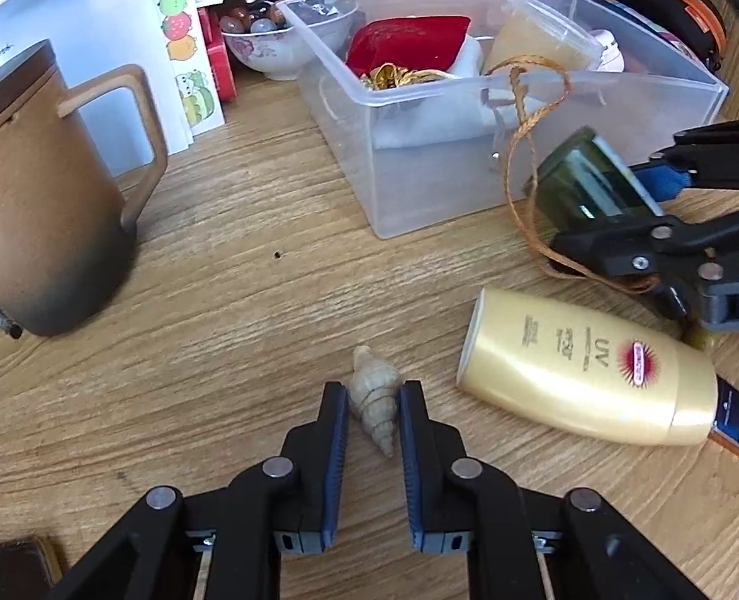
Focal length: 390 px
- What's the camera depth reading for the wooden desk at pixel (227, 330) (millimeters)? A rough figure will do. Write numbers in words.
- One hundred forty-six millimetres.
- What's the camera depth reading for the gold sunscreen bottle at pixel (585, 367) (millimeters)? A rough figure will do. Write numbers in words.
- One hundred six millimetres.
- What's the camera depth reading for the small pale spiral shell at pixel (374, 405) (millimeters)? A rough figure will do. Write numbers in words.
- One hundred eighteen millimetres.
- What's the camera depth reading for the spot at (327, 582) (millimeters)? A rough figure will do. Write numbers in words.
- Ninety-six millimetres.
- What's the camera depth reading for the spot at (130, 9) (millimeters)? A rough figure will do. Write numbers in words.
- One hundred thirty-four millimetres.
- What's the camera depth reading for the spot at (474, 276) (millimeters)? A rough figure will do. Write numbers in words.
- One hundred fifty-seven millimetres.
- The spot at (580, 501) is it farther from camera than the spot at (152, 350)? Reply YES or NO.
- NO.
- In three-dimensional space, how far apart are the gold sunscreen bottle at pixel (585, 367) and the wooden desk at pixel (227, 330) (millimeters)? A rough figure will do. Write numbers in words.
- One hundred thirty millimetres.
